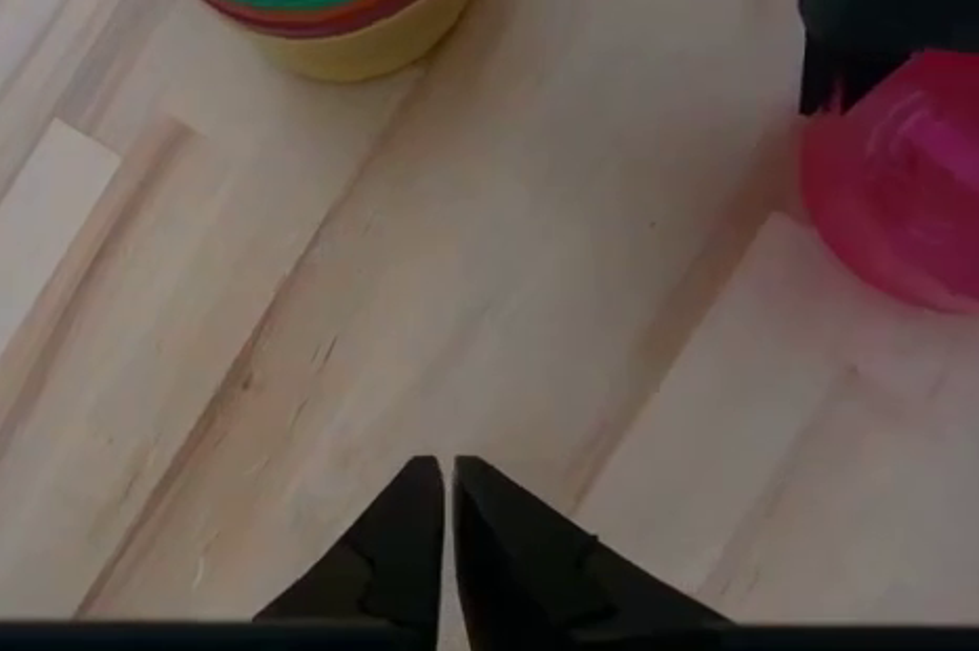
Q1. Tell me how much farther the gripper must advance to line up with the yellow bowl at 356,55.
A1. 7.1 in

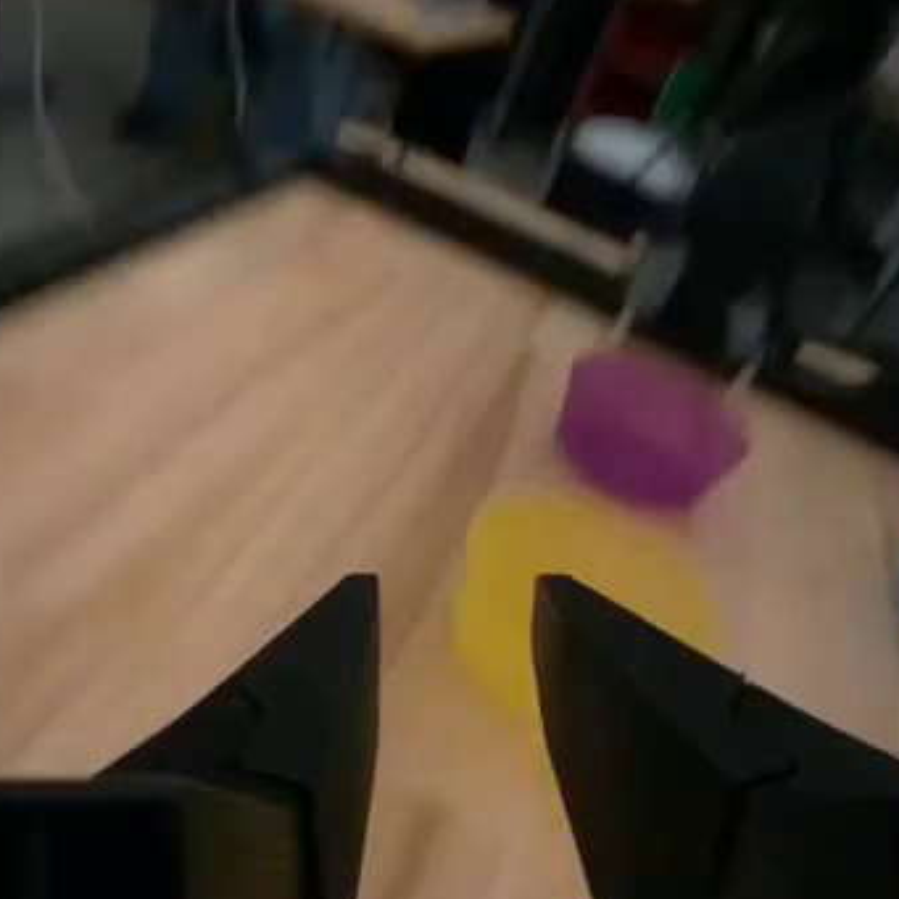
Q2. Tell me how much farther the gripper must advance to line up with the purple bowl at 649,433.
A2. 15.8 in

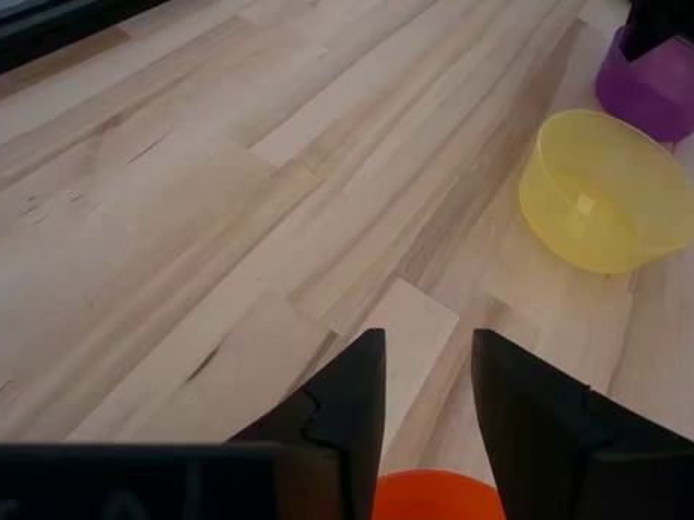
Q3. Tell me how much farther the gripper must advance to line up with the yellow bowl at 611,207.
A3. 10.0 in

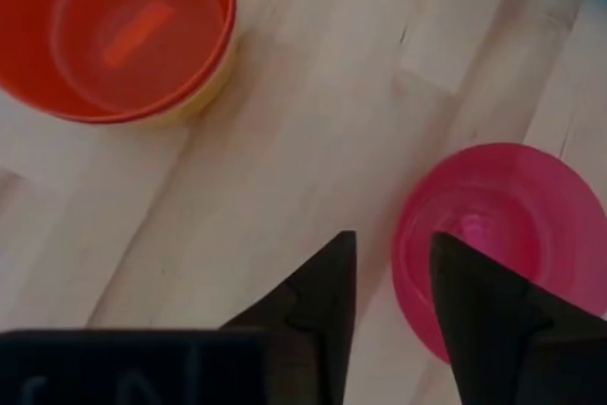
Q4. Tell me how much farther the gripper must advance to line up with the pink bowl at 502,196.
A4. 5.3 in

